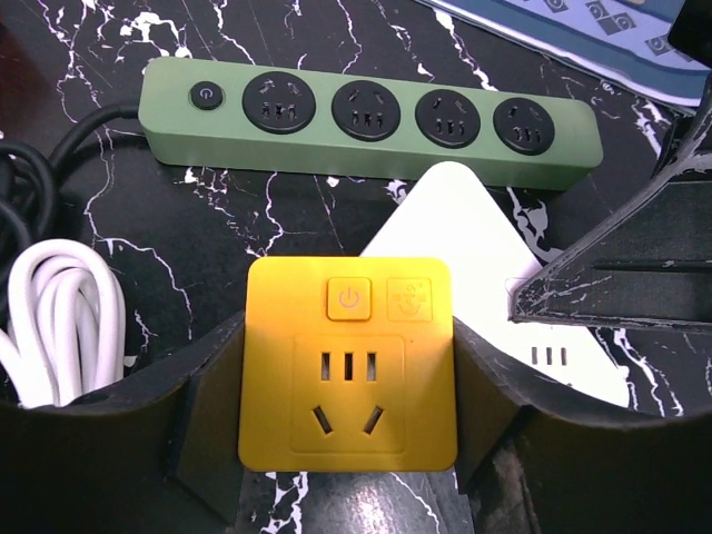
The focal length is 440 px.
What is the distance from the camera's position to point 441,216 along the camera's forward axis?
0.192 m

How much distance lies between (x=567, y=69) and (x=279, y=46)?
0.198m

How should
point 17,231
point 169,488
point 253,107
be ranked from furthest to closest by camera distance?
1. point 253,107
2. point 17,231
3. point 169,488

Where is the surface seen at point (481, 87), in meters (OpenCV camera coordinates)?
(0.081, -0.120, 0.282)

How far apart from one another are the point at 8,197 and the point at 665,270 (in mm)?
268

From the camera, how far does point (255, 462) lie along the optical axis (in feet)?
0.381

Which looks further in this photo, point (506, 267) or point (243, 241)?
point (243, 241)

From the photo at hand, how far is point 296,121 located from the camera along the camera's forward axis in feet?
0.703

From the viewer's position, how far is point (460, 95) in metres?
0.237

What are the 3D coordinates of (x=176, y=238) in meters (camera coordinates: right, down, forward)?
(-0.091, -0.016, 0.218)

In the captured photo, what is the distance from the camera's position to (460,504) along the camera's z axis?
0.670ft

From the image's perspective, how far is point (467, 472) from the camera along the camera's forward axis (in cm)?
11.7

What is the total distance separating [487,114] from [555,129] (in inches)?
1.61

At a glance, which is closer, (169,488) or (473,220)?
(169,488)

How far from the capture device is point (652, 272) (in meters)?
0.160

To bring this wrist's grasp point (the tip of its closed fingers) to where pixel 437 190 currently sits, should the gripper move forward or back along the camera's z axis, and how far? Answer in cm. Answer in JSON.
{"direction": "forward", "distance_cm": 4.3}

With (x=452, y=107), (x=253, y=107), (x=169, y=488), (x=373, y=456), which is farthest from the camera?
(x=452, y=107)

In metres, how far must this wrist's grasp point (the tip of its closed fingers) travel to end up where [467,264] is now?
0.070

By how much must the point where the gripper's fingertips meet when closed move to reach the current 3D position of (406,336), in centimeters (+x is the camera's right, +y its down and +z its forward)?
(1.5, -0.1, -2.9)

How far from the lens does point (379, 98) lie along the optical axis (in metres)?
0.228

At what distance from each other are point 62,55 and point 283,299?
0.732 feet

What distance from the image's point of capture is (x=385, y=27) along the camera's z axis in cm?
28.3

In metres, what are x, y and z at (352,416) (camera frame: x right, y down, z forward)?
(-0.001, 0.040, 0.118)

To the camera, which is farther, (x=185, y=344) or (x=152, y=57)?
(x=152, y=57)

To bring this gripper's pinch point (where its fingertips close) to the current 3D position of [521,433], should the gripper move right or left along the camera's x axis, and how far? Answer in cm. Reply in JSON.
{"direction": "right", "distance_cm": 3.3}

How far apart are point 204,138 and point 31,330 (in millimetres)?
109

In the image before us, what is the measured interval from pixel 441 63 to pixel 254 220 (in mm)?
163
